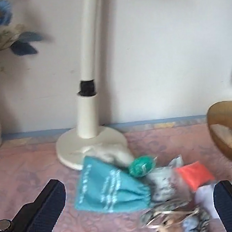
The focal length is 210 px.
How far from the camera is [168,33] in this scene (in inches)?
18.41

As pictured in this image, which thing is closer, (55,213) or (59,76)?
(55,213)

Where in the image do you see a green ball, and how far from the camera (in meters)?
(141, 165), 0.305 meters

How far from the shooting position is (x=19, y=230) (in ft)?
0.220

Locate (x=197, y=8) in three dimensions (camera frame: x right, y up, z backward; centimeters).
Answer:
(19.4, 26.9, -44.2)

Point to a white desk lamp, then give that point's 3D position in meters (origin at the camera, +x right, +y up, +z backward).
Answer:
(90, 60), at (-0.052, 0.110, -0.409)

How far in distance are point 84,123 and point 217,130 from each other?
0.306 metres

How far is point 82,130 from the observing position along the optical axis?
465 mm

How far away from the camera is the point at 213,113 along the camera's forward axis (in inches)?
19.42

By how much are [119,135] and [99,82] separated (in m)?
0.135

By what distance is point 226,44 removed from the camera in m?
0.510

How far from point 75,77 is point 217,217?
1.359 feet

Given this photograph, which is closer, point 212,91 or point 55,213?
point 55,213

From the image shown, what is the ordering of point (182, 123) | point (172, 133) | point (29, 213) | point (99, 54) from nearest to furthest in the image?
point (29, 213), point (99, 54), point (172, 133), point (182, 123)

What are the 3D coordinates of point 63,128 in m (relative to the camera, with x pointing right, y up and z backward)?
(-0.138, -0.032, -0.539)

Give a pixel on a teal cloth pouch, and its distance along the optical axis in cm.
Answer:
(111, 189), 31.2 cm

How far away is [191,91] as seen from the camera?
56.7 centimetres

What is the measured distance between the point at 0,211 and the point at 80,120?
0.827ft

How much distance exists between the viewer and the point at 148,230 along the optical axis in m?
0.293

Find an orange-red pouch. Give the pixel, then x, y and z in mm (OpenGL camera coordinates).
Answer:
(194, 174), at (127, -95, -314)

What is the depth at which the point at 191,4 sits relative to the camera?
435 millimetres
